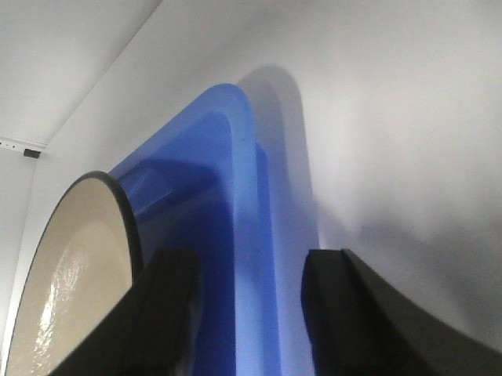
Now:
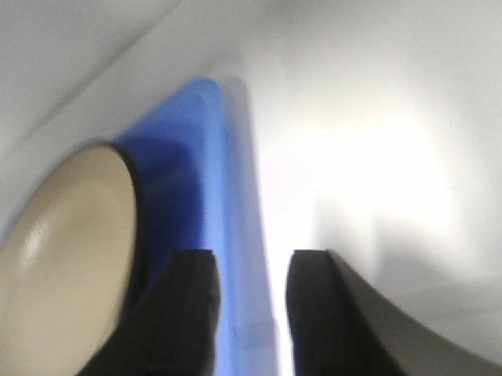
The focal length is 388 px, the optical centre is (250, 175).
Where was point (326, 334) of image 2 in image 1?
on the gripper
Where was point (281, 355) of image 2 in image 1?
out of view
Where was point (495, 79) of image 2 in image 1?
out of view
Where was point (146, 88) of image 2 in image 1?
[174, 68]
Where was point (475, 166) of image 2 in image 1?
out of view
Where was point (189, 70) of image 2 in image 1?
[221, 47]
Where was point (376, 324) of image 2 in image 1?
on the gripper
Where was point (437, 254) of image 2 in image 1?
out of view
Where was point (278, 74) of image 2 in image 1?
[342, 64]
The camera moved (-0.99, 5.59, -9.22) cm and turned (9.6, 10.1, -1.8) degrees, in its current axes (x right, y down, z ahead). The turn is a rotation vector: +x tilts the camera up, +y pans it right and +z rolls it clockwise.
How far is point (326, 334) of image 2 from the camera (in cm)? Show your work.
In image 1: it moves with the camera, so can't triangulate
Depth ≈ 7.5 cm
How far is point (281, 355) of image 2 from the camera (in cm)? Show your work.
In image 1: out of view, so can't triangulate
Depth ≈ 20.9 cm
